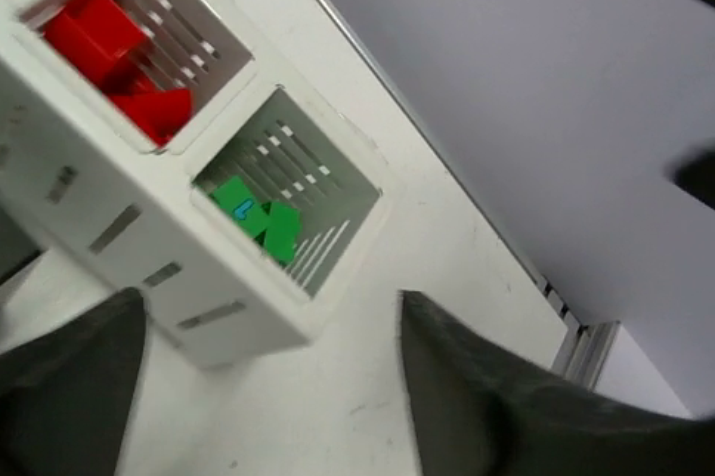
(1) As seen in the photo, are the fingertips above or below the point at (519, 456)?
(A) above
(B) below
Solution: (A) above
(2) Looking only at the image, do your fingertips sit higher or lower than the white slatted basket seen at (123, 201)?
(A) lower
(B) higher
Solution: (A) lower
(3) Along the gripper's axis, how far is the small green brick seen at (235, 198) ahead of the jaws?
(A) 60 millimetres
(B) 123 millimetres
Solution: (B) 123 millimetres
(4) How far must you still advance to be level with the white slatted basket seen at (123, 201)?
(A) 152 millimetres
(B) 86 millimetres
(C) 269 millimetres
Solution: (B) 86 millimetres
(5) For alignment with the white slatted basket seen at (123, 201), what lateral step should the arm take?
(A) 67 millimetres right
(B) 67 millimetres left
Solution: (B) 67 millimetres left
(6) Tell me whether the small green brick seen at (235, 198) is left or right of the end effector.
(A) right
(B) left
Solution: (B) left
